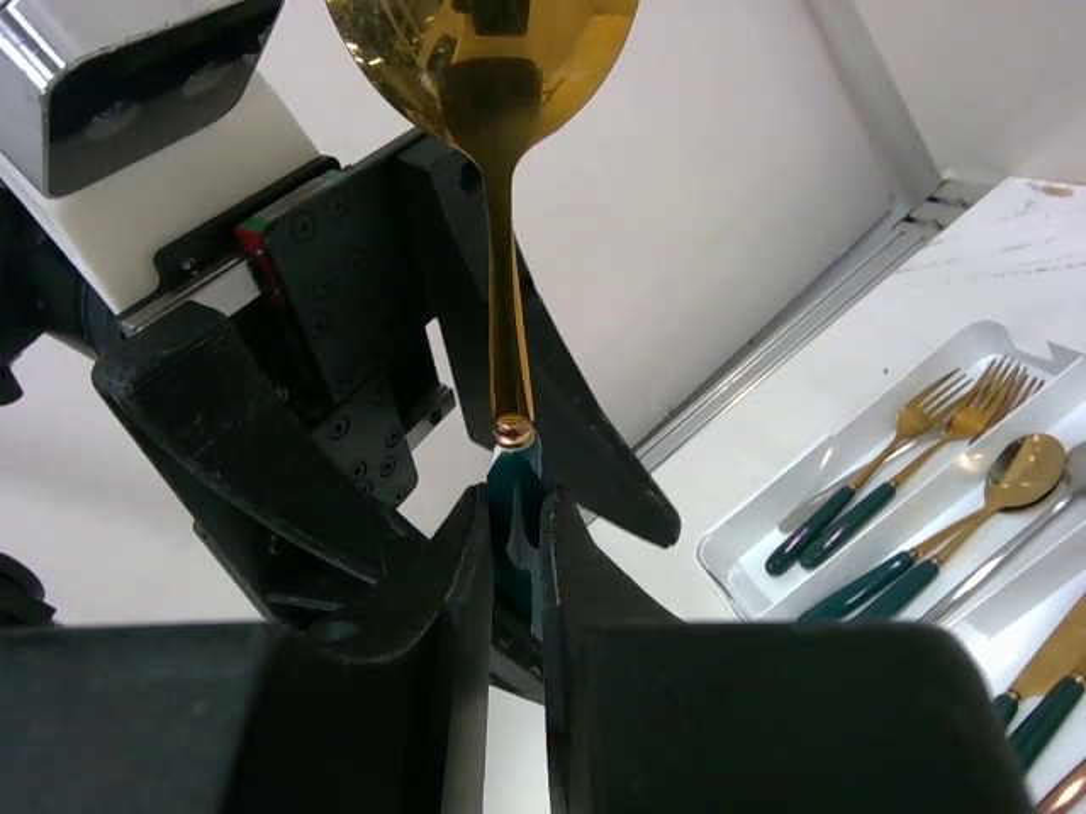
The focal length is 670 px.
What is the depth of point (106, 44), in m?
0.10
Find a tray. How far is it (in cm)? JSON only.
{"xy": [944, 492], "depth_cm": 42.9}
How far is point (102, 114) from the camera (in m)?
0.11
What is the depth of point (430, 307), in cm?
18.5
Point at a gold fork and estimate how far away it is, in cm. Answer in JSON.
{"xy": [1005, 377], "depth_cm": 45.1}
